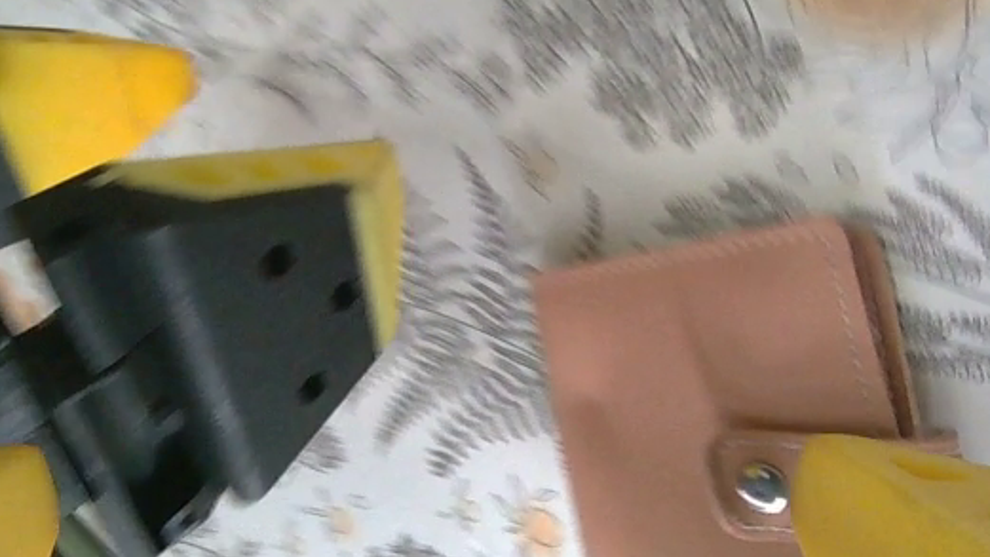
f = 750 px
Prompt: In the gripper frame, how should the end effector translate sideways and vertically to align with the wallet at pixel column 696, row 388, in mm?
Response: 60 millimeters to the right / 34 millimeters down

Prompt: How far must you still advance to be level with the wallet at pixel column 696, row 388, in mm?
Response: 58 millimeters

